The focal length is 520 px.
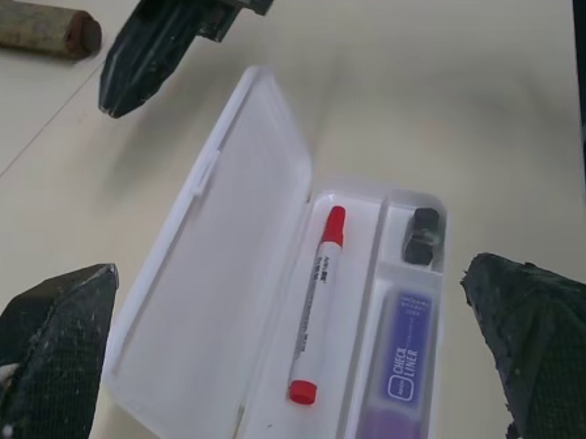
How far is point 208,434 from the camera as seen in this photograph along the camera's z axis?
0.238 m

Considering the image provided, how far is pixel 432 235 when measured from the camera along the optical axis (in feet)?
1.050

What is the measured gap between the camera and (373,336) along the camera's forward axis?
28.2 cm

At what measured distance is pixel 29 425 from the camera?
6.0 cm

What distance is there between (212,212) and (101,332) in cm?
14.9

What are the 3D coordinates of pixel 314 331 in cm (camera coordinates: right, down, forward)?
(1.1, 6.1, 28.2)

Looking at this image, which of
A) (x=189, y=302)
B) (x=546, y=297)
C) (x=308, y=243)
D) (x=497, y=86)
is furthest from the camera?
(x=497, y=86)

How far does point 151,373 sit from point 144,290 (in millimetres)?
33

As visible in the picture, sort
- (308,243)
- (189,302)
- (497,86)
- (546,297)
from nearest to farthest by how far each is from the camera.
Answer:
(546,297), (189,302), (308,243), (497,86)

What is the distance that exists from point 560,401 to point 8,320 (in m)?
0.079

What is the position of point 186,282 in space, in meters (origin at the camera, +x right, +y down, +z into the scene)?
(-0.046, 0.028, 0.219)

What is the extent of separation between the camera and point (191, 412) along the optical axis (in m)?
0.223

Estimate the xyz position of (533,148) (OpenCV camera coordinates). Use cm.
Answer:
(17.0, -5.1, 38.0)

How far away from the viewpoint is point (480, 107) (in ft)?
1.333

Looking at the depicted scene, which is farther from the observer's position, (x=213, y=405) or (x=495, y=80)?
(x=495, y=80)

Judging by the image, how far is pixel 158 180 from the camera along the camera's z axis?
1.148 ft

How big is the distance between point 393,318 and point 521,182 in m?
0.144

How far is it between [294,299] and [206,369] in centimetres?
7.8

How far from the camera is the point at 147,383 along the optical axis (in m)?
0.194

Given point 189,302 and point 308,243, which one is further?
point 308,243

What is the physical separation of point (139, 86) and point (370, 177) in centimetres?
16.3

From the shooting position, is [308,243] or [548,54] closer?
[308,243]

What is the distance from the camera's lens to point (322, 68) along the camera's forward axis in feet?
1.406
